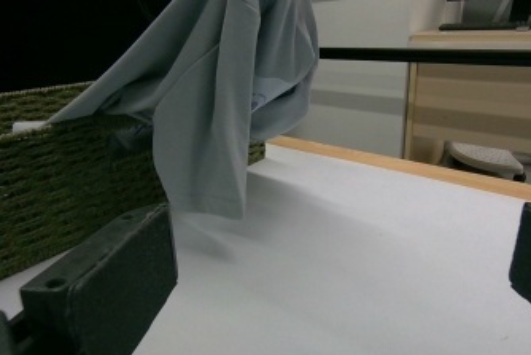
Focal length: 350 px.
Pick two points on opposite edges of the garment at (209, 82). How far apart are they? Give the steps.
Real size ≈ 16.4 cm
Opposite edges: (142, 35), (281, 133)
Apparent size = √((281 − 142)² + (133 − 35)²) = 170 px
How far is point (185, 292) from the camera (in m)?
0.279
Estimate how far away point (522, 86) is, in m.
1.249
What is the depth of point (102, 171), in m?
0.354
